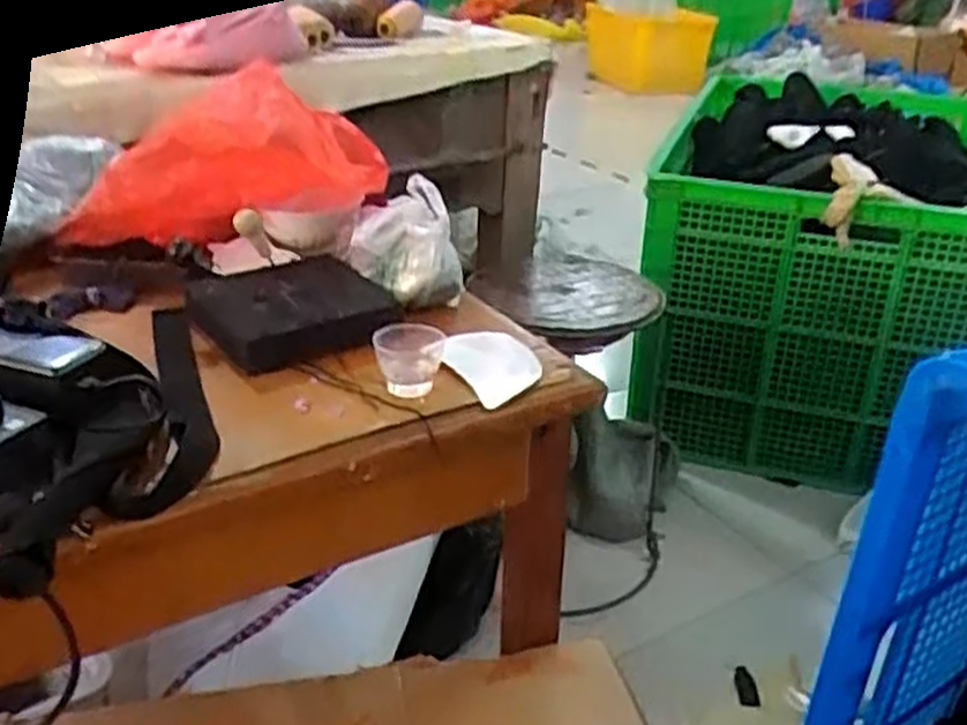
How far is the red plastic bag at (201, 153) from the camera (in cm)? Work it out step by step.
Opposite edges: (54, 241), (382, 152)
True size ~ 34.7 cm
Size in pixels = sqrt((382 - 54)**2 + (241 - 152)**2) = 340 px
Focal length ~ 930 px
Depth = focal length * true size / size in pixels = 930 * 34.7 / 340 = 94.9 cm
